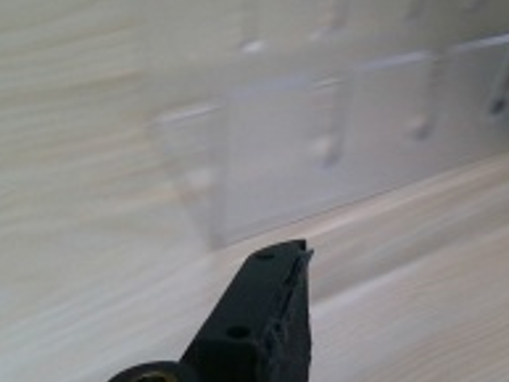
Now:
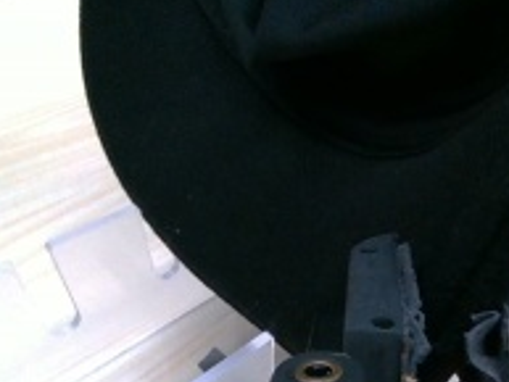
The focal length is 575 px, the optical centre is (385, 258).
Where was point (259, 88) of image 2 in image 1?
out of view
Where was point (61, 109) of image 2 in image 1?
out of view
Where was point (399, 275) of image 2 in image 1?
on the gripper
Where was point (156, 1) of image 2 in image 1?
out of view
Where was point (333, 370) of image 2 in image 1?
on the gripper
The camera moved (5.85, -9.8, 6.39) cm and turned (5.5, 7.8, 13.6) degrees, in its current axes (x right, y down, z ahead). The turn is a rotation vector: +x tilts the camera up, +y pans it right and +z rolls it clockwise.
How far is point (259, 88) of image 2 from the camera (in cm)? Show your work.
In image 1: out of view, so can't triangulate
Estimated depth ≈ 17.3 cm
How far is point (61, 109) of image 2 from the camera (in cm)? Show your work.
In image 1: out of view, so can't triangulate
Estimated depth ≈ 30.9 cm
